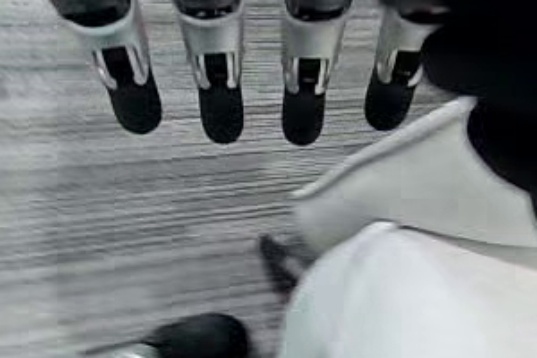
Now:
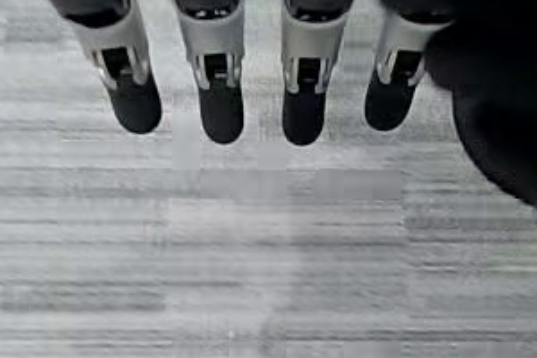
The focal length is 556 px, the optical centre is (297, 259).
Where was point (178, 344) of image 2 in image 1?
[30, 132]
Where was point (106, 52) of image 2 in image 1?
on the gripper
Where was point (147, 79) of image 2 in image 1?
on the gripper
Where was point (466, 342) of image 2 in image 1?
hidden
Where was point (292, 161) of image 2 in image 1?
out of view
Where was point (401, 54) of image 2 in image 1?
on the gripper
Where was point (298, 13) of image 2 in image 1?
on the gripper
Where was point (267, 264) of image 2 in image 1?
hidden
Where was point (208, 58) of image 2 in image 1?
on the gripper
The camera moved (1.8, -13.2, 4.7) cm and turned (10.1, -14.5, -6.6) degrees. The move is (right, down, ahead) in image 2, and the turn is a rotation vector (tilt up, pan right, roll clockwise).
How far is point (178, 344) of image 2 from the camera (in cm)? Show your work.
In image 1: (30, 132)
Lens distortion: small
Without the rotation = (30, 132) rotated by (-10.1, 14.5, 6.6) degrees = (201, 219)
Shift in y = 219 - 344 = -125 px
Pixels from centre = 219 - 259 = -40 px
Depth = (focal length * move down - pixels from centre * move ahead) / shift = (556 * (-13.2) - (-40) * 4.7) / (-125) = (-7339.2 - (-188)) / (-125) = -7151.2 / (-125) = 57.2 cm
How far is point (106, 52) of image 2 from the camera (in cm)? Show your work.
In image 1: it moves with the camera, so can't triangulate
Estimated depth: about 14.7 cm
